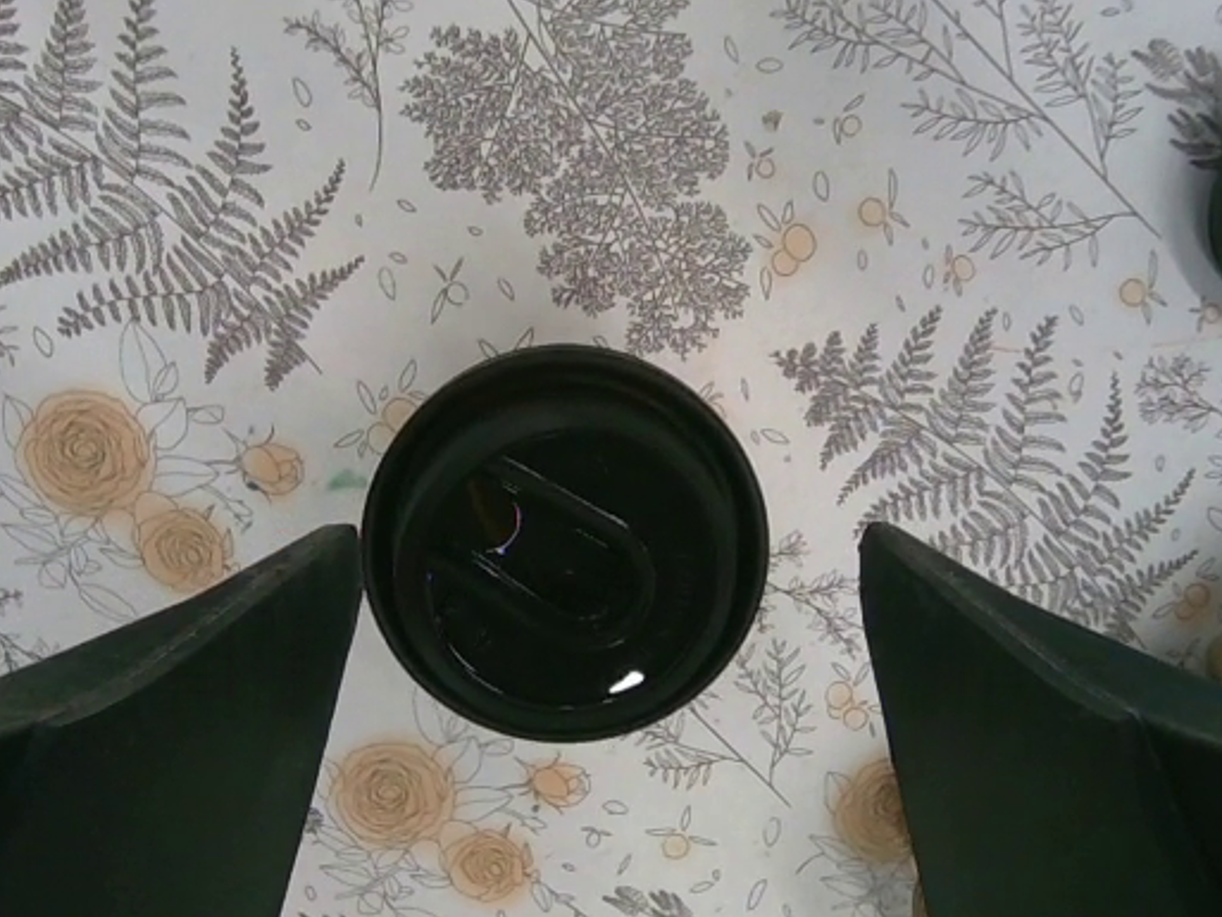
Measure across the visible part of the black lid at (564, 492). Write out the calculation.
Real size ≈ 8.4 cm
Edges: (564, 348), (564, 739)
Apparent size = 739 - 348 = 391 px
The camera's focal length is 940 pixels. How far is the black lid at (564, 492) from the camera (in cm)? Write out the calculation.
Depth = focal length * real size / apparent size = 940 * 8.4 / 391 = 20.2 cm
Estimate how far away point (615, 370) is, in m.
0.198
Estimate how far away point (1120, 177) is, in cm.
28.7
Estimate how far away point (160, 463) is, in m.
0.289
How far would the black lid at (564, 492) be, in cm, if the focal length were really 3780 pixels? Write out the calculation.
Depth = focal length * real size / apparent size = 3780 * 8.4 / 391 = 81.2 cm
